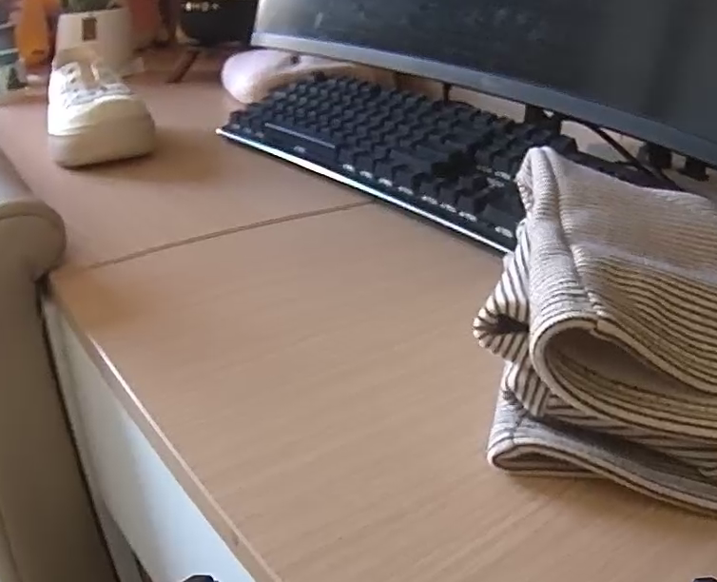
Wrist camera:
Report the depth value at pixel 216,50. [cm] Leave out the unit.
123.0
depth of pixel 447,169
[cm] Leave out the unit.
54.9
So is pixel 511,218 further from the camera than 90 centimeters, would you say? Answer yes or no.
No.
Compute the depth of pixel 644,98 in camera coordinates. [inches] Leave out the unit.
19.1
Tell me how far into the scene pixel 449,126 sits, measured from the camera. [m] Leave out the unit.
0.604
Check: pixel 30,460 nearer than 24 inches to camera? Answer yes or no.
Yes.
